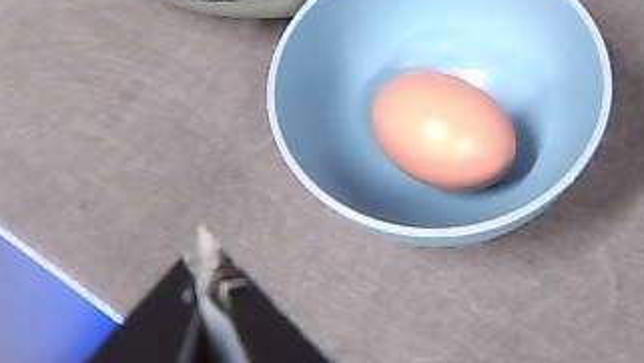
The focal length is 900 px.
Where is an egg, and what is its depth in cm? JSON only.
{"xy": [442, 127], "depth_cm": 33.8}
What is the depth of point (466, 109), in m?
0.338
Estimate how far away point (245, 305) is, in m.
0.111
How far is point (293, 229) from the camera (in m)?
0.373
